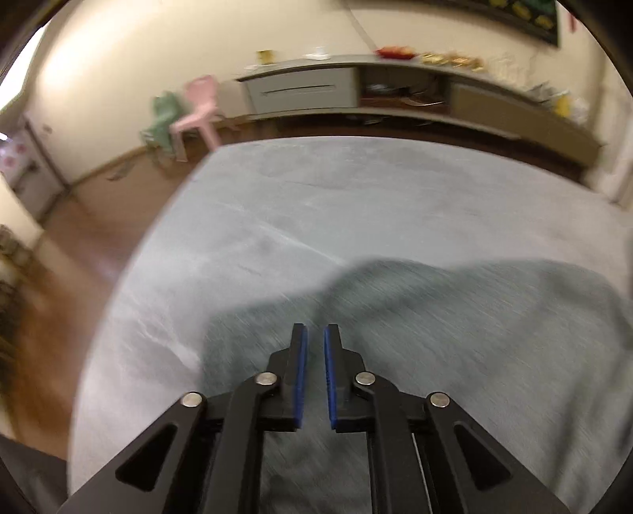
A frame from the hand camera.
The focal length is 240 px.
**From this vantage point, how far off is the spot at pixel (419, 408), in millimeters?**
About 68 millimeters from the camera.

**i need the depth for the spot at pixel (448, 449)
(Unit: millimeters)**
It's about 45 millimeters away.

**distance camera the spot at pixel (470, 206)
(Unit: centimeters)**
It's about 22.7 centimeters away.

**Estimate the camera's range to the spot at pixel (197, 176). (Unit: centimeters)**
I'd say 37.0 centimeters.

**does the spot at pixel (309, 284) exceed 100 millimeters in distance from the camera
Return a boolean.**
True

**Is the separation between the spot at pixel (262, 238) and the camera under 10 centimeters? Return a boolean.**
False

